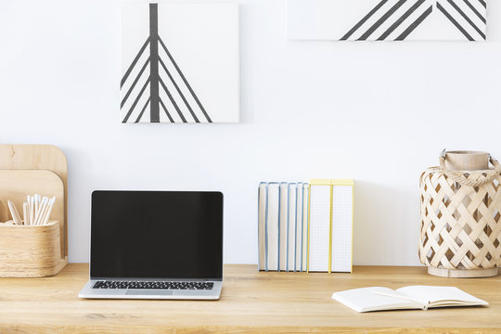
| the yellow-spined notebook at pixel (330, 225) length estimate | 0.22 meters |
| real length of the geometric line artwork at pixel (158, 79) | 0.30 meters |
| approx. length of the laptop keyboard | 0.27 meters |
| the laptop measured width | 0.31 meters |
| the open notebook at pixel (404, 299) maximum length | 0.33 meters |
